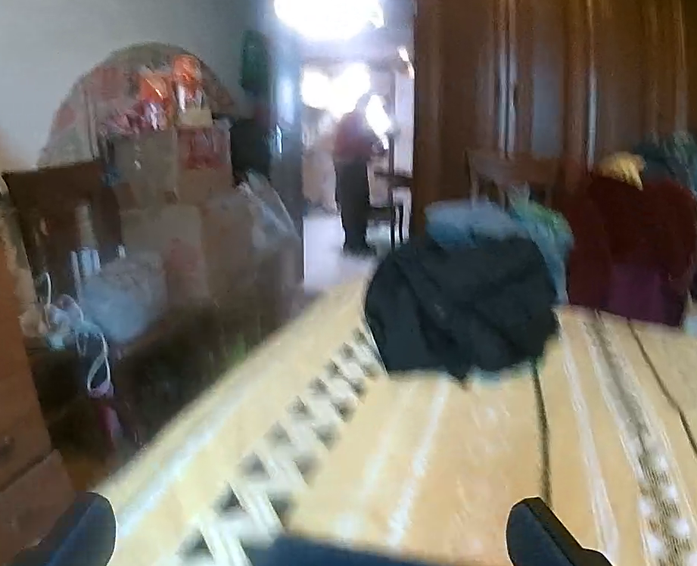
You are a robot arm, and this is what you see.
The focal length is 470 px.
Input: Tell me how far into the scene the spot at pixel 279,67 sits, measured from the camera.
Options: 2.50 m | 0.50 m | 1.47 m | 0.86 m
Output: 2.50 m
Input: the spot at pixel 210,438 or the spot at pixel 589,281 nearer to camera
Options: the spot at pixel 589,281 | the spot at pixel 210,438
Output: the spot at pixel 210,438
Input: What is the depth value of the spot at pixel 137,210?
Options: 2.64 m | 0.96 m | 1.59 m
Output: 1.59 m
